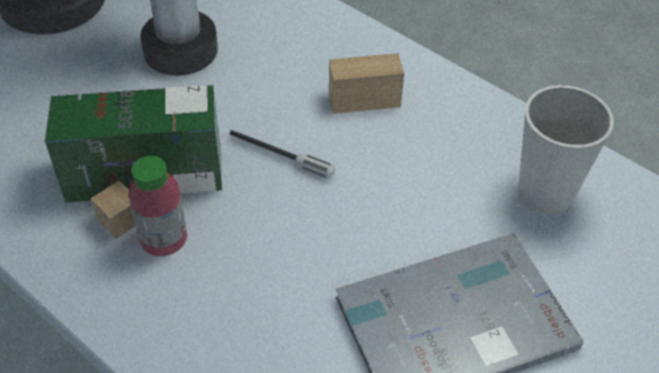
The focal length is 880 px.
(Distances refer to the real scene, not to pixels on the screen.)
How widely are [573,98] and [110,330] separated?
0.482m

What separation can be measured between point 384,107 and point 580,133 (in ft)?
0.713

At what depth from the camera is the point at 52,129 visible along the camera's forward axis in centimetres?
82.5

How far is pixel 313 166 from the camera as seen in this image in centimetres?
90.4

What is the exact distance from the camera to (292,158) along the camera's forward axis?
91.6 centimetres

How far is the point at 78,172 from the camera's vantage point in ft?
2.803

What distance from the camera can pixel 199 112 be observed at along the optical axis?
84.2cm

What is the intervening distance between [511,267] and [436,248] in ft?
0.244

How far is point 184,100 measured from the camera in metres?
0.851

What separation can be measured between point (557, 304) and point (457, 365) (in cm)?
11.3

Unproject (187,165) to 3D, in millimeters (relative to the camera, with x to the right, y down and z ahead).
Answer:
(-139, -21, 863)

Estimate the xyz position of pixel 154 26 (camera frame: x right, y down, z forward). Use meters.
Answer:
(-0.197, -0.181, 0.992)

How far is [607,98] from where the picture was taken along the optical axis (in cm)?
190.8

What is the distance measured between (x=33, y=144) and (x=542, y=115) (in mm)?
528

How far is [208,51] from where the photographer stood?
100.0 centimetres

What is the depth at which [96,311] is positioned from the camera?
806mm

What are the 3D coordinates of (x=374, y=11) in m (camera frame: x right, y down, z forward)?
(0.107, -0.414, 2.088)
